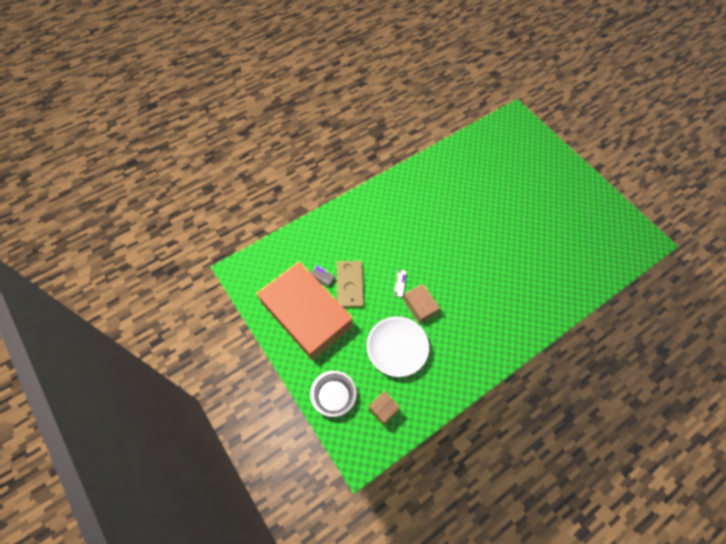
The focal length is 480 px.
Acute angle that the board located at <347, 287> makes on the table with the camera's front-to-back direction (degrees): 4
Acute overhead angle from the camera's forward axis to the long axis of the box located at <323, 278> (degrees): 58
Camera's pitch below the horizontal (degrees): 63
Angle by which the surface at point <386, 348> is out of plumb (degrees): 87
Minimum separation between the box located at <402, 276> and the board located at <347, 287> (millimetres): 72
